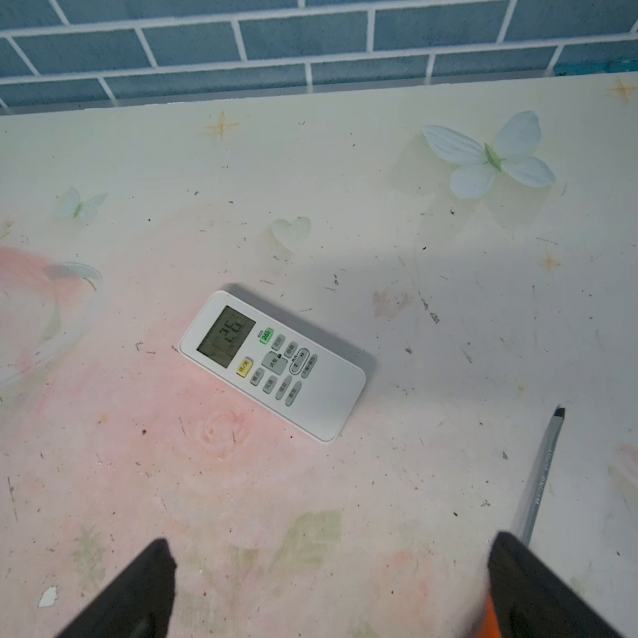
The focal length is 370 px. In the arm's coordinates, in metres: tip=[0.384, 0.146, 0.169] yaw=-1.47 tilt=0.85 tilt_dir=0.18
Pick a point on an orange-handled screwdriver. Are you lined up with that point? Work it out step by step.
Orange-handled screwdriver: pixel (539, 478)
Going straight down, the gripper lands at: (344, 524)
Gap right in the picture ≈ 0.127 m
Gap up in the picture ≈ 0.024 m
Picture right, in the arm's axes = (cos(yaw), sin(yaw)) = (cos(-1.47), sin(-1.47)) = (0.101, -0.995)
Picture up, in the arm's axes = (-sin(yaw), cos(yaw)) = (0.995, 0.101)
Move = gap right × picture right + gap up × picture up = 0.127 × (0.101, -0.995) + 0.024 × (0.995, 0.101) = (0.037, -0.124) m
New position = tip + move = (0.384, 0.146) + (0.037, -0.124) = (0.421, 0.022) m
Distance to move = √(0.037² + (-0.124)²) = 0.129 m
Lined up (within 0.02 m)? 0.129 ≥ 0.02, so no
